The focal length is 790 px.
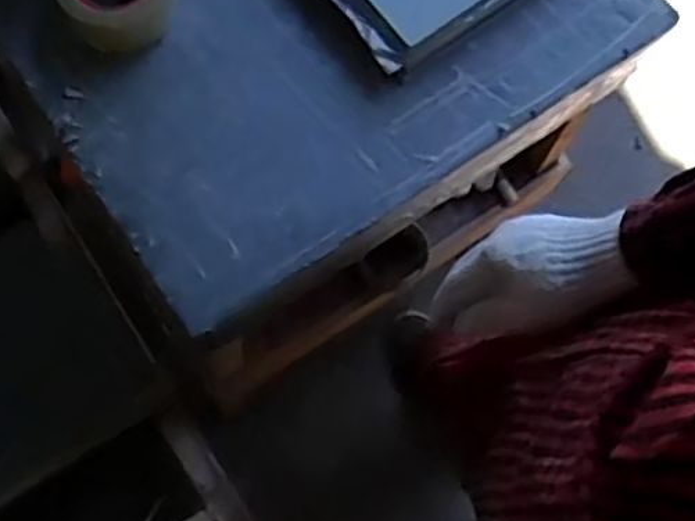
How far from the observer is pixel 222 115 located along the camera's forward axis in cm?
67.3

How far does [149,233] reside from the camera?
63.4 cm

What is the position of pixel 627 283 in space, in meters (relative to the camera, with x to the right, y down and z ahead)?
(0.169, 0.014, 0.497)

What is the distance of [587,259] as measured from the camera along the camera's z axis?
0.500 metres

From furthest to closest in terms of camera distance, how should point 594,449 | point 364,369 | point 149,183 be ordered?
point 364,369 → point 149,183 → point 594,449

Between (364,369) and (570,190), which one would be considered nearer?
(364,369)

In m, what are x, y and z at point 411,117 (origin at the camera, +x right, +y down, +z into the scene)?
(0.053, -0.121, 0.680)

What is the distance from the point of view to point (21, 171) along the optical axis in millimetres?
1110

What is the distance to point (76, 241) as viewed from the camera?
1111 millimetres

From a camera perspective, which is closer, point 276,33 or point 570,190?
point 276,33

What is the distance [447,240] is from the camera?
1003 mm

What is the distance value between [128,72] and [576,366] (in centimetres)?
44.6

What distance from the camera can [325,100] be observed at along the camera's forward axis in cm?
67.8

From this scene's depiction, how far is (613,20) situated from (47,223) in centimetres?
77.6

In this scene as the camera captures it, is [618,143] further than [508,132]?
Yes

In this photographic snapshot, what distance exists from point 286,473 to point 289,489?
0.088 feet

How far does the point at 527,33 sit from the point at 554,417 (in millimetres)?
385

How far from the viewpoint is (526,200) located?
1027 millimetres

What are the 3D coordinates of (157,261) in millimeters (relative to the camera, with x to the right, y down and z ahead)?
(-153, 0, 627)

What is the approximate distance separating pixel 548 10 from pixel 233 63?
0.908 feet

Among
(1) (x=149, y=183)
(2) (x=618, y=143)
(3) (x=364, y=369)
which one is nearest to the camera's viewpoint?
(1) (x=149, y=183)

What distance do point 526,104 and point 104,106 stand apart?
0.357m

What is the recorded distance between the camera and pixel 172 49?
688 mm
